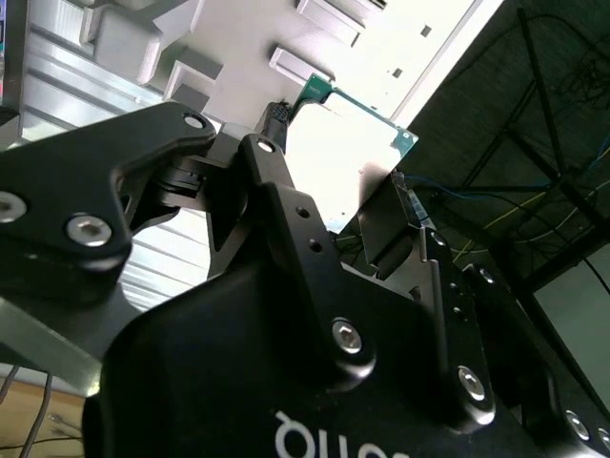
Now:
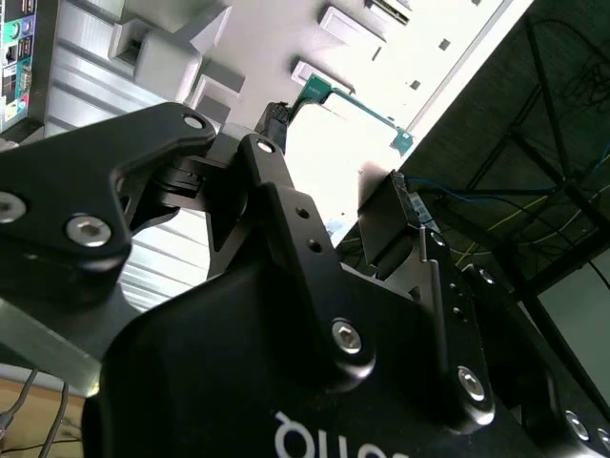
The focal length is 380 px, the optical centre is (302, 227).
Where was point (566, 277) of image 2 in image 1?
[562, 274]
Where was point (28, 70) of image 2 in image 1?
[1, 57]
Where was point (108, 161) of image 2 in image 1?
on the gripper
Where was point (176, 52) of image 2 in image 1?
[136, 29]
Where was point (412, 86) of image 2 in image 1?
[394, 74]
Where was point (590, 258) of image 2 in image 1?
[585, 255]
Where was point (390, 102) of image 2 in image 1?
[372, 91]
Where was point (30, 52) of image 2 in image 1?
[1, 38]
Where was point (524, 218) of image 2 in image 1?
[521, 216]
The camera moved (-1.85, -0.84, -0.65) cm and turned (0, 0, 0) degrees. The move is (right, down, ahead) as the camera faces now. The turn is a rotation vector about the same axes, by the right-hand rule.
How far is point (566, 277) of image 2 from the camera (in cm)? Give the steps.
Match in image 1: (562, 274)
Lens distortion: small
Without the rotation = (562, 274) rotated by (0, 0, 0) degrees = (562, 274)
Parallax in x = 562 - 566 = -4 px, too small to triangulate
Depth ≈ 118.7 cm
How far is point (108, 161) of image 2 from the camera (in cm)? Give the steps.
Match in image 1: it moves with the camera, so can't triangulate
Depth ≈ 7.8 cm
